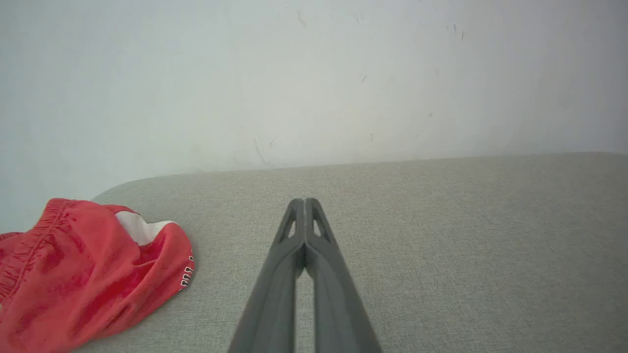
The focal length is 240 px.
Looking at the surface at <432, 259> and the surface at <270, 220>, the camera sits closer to the surface at <432, 259>.
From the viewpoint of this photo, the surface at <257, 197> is three hundred fifty-nine millimetres away.
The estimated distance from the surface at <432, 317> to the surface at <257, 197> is two hundred fifty-seven millimetres.
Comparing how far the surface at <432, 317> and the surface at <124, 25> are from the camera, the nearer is the surface at <432, 317>.
